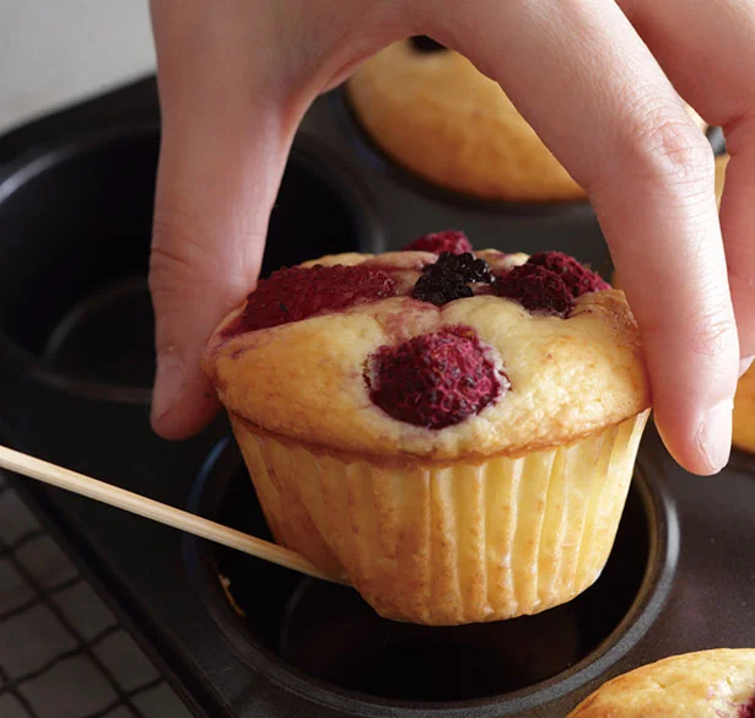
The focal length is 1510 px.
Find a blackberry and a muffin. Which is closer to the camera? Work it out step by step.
Blackberry: pixel (451, 277), depth ≈ 24.9 cm
Muffin: pixel (438, 424), depth ≈ 22.6 cm
Compare the depths: 22.6 < 24.9
Closer: muffin
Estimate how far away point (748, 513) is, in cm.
28.2
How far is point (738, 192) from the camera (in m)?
0.26
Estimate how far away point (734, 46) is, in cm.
26.0
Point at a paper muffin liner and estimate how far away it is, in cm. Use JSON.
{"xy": [452, 521], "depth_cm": 24.0}
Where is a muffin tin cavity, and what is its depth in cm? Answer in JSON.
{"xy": [409, 652], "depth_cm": 27.3}
